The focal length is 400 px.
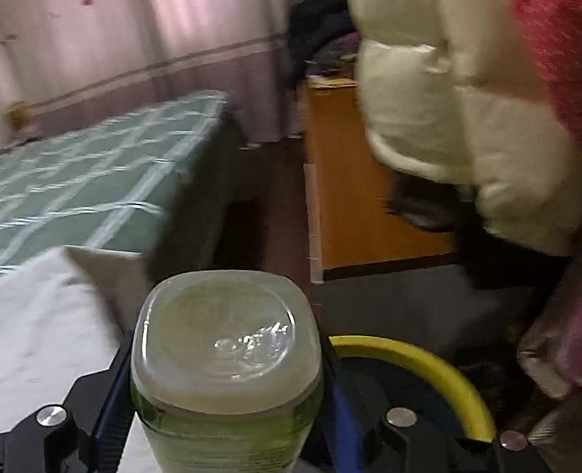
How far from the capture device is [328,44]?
2035 mm

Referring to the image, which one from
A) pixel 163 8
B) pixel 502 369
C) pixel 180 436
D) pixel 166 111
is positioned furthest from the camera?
pixel 163 8

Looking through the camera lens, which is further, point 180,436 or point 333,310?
point 333,310

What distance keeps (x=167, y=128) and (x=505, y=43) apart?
5.240ft

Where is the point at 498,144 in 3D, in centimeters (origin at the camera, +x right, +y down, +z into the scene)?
(15.1, -6.5, 25.1)

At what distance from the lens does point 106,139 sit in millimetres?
1762

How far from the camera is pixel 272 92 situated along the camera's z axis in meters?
2.75

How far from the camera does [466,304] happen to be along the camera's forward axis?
2.235ft

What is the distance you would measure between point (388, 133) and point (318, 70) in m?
1.78

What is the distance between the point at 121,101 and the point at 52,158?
1.26 metres

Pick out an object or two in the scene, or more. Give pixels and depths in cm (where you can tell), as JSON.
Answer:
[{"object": "clear green plastic bottle", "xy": [226, 376]}, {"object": "wooden desk", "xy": [358, 203], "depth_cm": 81.1}, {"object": "yellow-rimmed bin", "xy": [441, 370], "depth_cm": 30.0}]

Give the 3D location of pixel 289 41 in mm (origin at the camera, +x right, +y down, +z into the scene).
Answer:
(28, -1287, 2401)

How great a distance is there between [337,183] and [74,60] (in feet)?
9.27

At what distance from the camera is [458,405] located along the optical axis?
277 mm

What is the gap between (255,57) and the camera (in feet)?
8.66

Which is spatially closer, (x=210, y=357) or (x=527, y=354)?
(x=210, y=357)

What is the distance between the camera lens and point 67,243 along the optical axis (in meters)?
0.87

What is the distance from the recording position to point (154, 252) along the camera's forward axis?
931 millimetres
